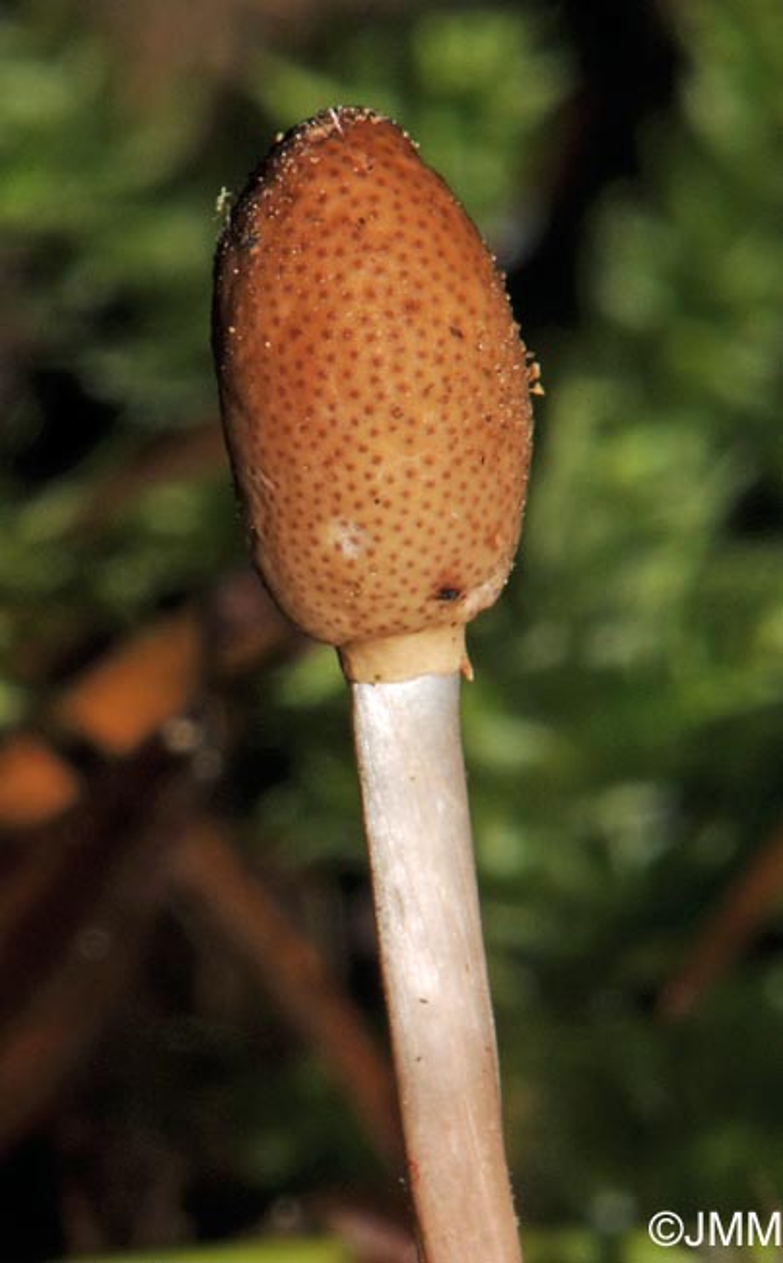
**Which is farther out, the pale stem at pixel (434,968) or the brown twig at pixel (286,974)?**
the brown twig

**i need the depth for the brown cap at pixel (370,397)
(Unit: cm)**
5.2 cm

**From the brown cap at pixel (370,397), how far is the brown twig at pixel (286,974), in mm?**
31 mm

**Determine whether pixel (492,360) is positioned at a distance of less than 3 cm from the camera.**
no

